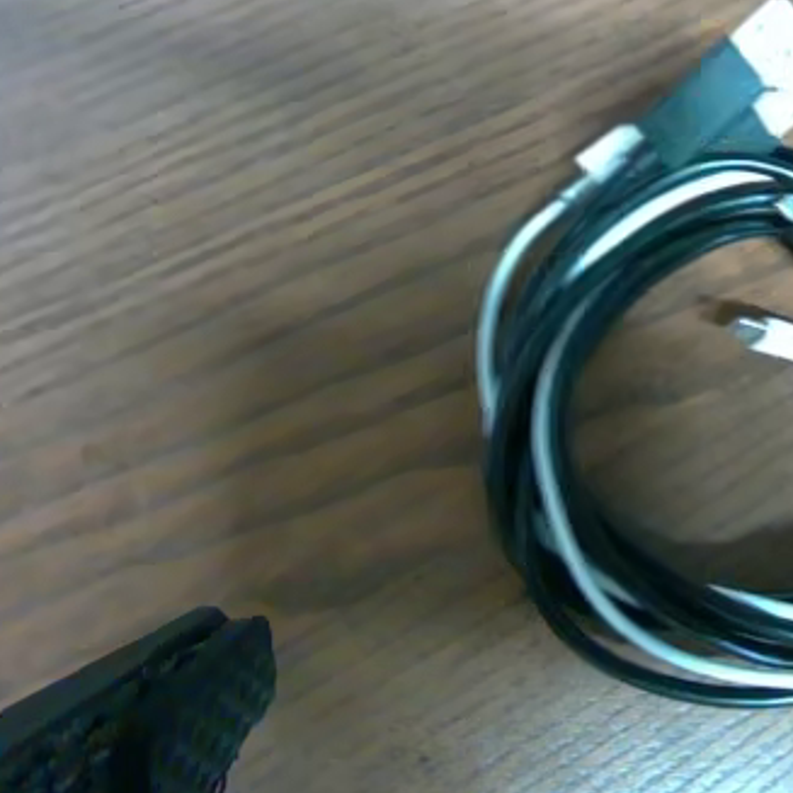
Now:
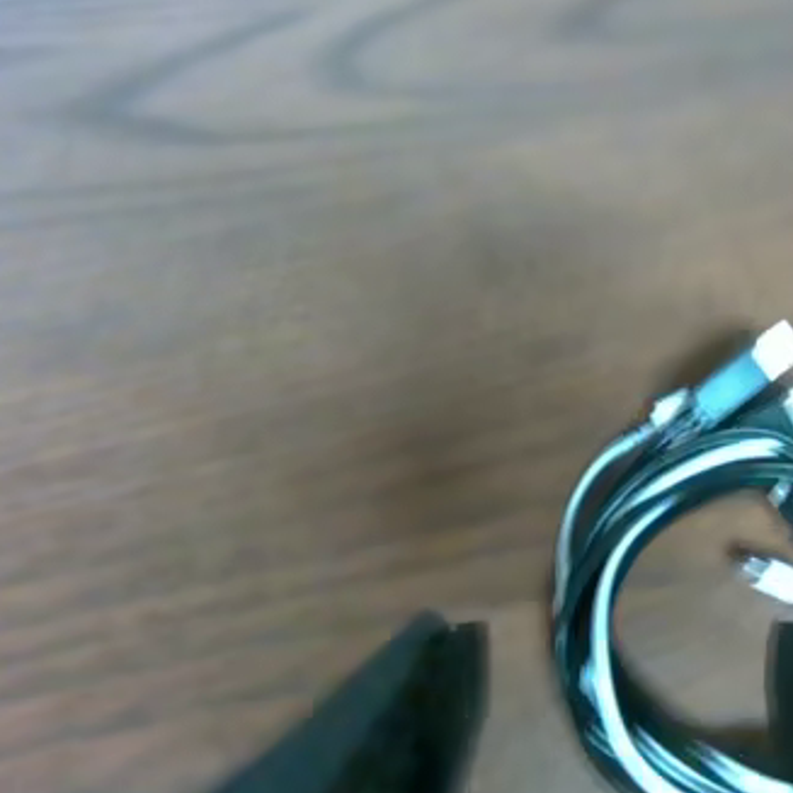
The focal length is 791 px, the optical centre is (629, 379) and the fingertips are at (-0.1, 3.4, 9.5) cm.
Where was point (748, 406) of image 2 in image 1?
[726, 127]
